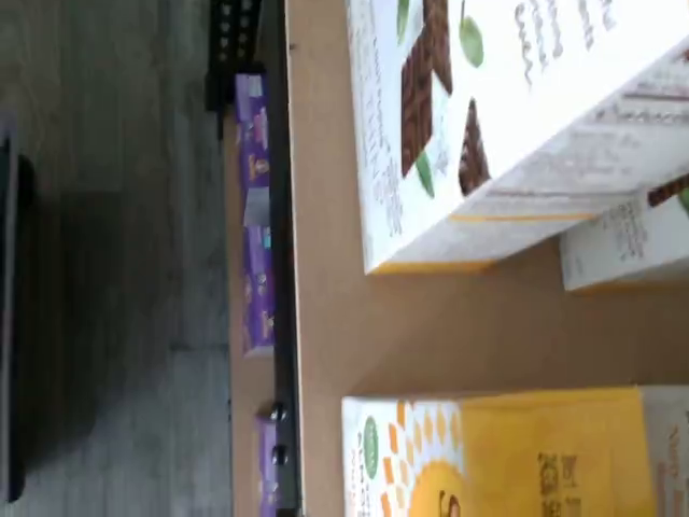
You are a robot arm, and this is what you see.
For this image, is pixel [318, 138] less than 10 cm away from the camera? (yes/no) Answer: No.
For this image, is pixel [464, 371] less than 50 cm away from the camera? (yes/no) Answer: Yes.
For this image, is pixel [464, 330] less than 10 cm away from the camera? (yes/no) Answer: No.
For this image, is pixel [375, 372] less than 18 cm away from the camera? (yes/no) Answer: No.
